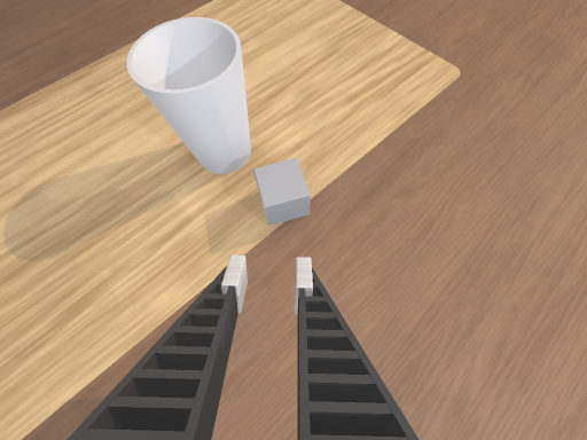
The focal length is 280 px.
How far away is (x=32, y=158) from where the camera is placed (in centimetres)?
28.4

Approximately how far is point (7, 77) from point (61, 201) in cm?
21.3

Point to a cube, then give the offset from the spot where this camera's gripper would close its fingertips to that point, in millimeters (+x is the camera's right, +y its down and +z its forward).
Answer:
(282, 190), offset (3, -48, 75)

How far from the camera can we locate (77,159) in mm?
281

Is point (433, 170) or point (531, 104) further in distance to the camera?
point (531, 104)

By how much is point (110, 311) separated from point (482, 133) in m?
0.373

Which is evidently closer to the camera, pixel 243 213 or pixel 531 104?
pixel 243 213

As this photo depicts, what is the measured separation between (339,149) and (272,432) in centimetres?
23.7

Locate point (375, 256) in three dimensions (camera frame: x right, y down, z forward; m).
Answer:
(0.068, 0.030, 0.230)

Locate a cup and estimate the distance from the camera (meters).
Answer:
(202,107), 0.183 meters

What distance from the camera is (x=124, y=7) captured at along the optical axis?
387 mm

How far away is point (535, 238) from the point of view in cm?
23.2

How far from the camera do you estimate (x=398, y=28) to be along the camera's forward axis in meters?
0.350

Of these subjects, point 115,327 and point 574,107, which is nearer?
point 115,327

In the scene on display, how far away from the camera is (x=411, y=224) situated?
24.1cm

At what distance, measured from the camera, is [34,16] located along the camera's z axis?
15.18 inches

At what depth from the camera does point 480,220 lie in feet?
0.788

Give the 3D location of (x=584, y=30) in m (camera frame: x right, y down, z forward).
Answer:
(0.351, -0.229, 0.336)

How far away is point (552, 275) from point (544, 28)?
321 mm
